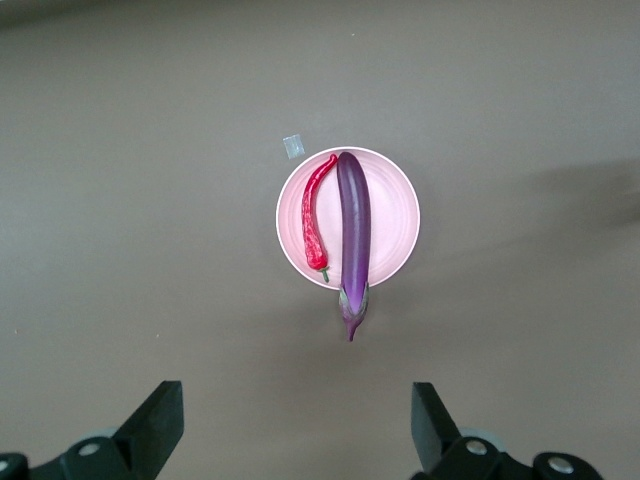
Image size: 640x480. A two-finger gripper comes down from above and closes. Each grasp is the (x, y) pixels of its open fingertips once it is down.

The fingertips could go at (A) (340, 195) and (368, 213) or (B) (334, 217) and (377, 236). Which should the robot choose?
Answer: B

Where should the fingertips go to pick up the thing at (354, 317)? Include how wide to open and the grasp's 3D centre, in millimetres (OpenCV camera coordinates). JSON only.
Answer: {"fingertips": [[334, 231], [378, 238]], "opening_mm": 63, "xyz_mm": [46, -13, 545]}

